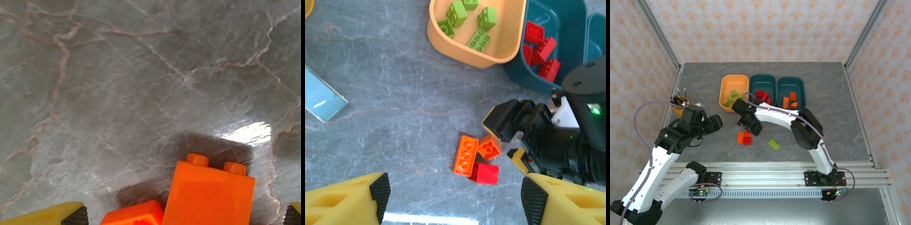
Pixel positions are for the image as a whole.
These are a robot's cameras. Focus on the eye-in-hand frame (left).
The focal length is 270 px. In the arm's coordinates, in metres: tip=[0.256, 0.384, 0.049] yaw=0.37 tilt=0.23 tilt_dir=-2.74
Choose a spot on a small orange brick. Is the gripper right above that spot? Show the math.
Small orange brick: pixel (209, 208)
Spot straight below the gripper: (190, 198)
Offset right in the picture ≈ 0.007 m
Offset up in the picture ≈ -0.004 m
Picture right, in the arm's axes = (cos(yaw), sin(yaw)) = (cos(0.37), sin(0.37)) = (0.932, 0.362)
Picture up, in the arm's axes = (-sin(yaw), cos(yaw)) = (-0.362, 0.932)
Move = offset right · picture right + offset up · picture up = 0.007 · (0.932, 0.362) + (-0.004) · (-0.362, 0.932) = (0.008, -0.001) m
Target = tip + move = (0.256, 0.384) + (0.008, -0.001) = (0.264, 0.383) m
Length of the move = √(0.008² + (-0.001)²) = 0.008 m
Lined up (within 0.02 m)? 0.008 < 0.02, so yes
